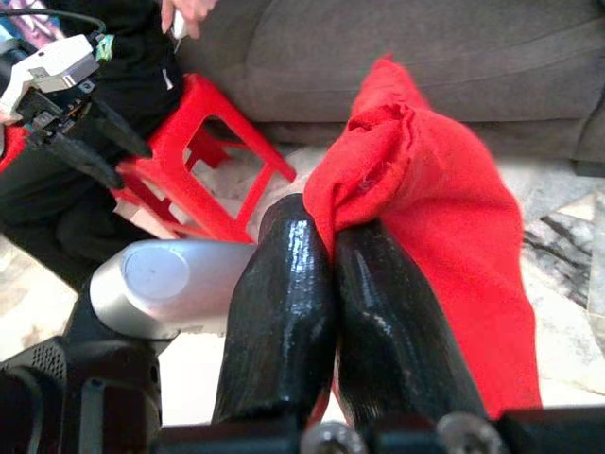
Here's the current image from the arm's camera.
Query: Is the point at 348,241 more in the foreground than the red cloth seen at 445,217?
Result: yep
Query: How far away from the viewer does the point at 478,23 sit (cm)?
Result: 66.0 cm
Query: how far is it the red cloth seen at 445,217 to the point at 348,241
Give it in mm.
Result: 56 mm
